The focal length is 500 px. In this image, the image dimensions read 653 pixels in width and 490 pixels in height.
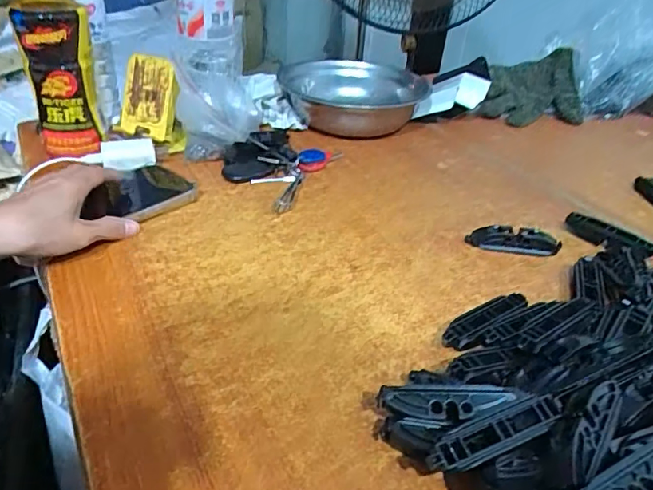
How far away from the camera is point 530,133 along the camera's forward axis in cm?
69.1

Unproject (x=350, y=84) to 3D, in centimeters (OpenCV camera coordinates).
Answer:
(3.5, -23.7, 74.1)

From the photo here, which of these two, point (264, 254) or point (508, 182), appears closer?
point (264, 254)

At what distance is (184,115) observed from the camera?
0.55m

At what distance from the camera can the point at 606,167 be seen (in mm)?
608

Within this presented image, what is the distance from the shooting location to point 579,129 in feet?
2.31

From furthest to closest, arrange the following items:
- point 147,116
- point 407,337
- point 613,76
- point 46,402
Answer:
point 613,76, point 46,402, point 147,116, point 407,337

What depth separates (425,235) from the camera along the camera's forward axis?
1.531 feet

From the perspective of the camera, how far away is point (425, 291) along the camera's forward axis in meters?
0.40

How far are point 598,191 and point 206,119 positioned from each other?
1.445 feet

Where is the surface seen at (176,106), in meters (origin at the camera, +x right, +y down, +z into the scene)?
(-0.164, -0.152, 0.552)

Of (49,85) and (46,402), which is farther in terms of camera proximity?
(46,402)

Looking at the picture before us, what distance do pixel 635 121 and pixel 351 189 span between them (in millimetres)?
483

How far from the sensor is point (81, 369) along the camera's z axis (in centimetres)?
31.3

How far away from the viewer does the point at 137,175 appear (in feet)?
2.15

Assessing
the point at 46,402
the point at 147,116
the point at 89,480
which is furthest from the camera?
the point at 46,402

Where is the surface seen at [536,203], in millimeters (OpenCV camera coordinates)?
(224, -44, 535)

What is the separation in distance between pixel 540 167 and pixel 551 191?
5.5 centimetres

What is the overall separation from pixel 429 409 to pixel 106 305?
0.24 m

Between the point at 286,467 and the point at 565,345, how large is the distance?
0.18 m

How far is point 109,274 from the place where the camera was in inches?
15.46

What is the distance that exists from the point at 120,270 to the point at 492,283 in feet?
0.98

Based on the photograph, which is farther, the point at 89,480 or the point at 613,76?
the point at 613,76
